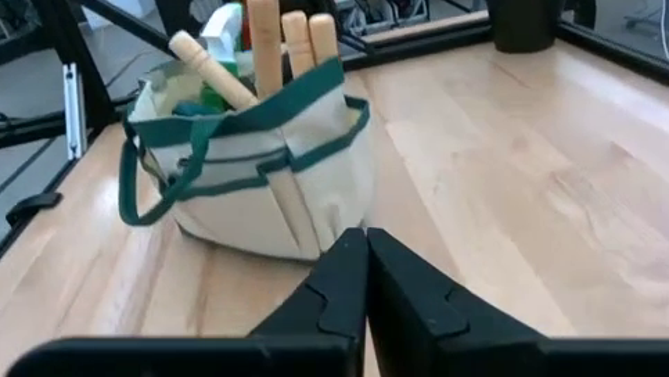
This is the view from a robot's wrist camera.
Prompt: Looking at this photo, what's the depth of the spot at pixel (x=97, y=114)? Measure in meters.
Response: 0.707 m.

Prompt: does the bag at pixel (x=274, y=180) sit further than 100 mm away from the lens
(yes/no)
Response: Yes.

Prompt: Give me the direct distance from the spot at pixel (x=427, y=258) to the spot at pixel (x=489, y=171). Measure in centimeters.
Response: 12.9 cm.

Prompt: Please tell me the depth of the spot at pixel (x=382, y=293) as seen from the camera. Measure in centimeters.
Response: 8.2 cm.

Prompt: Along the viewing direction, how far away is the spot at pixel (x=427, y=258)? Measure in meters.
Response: 0.340 m.

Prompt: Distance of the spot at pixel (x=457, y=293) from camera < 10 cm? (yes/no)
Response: Yes.

